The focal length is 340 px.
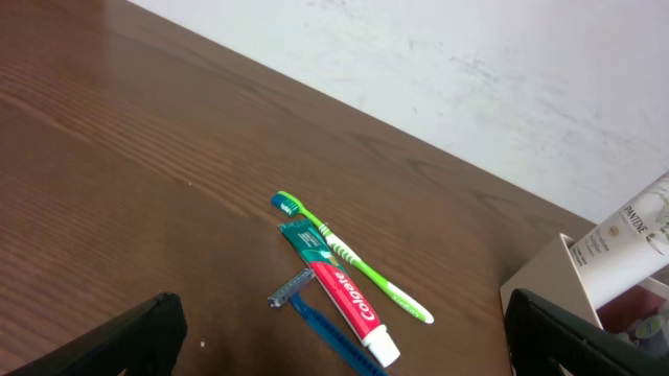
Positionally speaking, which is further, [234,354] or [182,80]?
[182,80]

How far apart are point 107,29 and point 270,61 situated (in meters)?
0.240

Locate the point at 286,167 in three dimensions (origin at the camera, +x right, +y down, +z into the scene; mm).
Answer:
(-58, -25, 392)

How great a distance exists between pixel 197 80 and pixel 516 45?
18.07 inches

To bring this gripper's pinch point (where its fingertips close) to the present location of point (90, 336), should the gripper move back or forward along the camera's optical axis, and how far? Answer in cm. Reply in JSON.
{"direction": "back", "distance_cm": 2.8}

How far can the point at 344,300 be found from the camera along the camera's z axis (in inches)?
10.29

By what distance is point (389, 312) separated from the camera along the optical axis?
28.8 centimetres

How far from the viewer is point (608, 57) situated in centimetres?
47.1

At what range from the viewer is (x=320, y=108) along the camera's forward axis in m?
0.545

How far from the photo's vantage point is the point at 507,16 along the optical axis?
47.2 centimetres

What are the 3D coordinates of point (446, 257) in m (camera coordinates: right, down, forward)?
(0.121, 0.076, 0.376)

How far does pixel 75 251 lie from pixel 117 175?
0.082 meters

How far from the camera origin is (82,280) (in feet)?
0.713

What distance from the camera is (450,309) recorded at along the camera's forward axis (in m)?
0.319

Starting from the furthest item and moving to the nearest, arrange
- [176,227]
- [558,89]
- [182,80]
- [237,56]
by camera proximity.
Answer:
[237,56]
[558,89]
[182,80]
[176,227]

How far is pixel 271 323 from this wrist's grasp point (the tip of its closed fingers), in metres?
0.167

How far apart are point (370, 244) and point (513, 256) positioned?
0.210 m

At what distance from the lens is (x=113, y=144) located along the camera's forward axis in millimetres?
319

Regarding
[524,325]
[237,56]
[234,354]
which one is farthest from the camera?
[237,56]

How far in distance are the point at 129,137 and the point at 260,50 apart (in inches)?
12.62

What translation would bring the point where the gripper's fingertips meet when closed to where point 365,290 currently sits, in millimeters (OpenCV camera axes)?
(25, 55, 199)

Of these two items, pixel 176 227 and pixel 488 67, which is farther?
pixel 488 67

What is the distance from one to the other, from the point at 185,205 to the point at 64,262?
95 mm

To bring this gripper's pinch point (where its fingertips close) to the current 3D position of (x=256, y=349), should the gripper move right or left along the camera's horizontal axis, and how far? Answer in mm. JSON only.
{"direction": "left", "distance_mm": 53}

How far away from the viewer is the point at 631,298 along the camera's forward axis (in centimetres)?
32.7

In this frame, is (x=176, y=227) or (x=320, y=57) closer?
(x=176, y=227)

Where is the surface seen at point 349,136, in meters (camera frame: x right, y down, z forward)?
(0.018, -0.079, 0.510)
